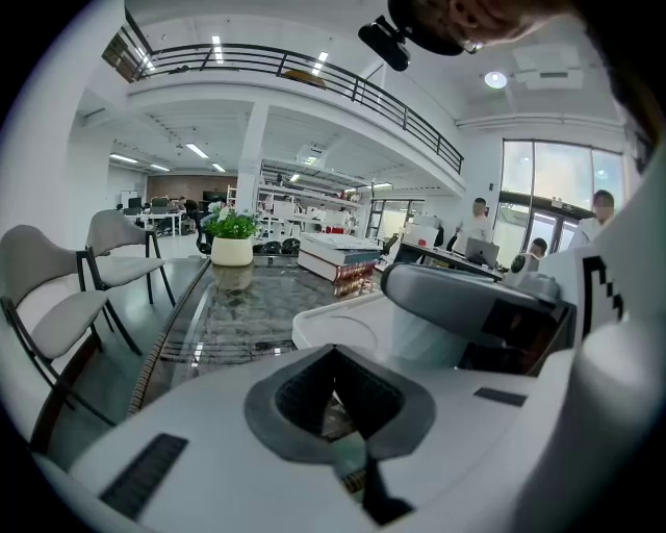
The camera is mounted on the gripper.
Input: I wonder if the spot at (231, 171) is further away from the camera than the spot at (254, 313). Yes or no?
Output: yes
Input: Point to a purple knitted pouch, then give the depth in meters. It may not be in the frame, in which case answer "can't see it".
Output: can't see it
Input: In this picture, how far from the camera is the spot at (332, 126), in meters?
Output: I'd say 2.05 meters.
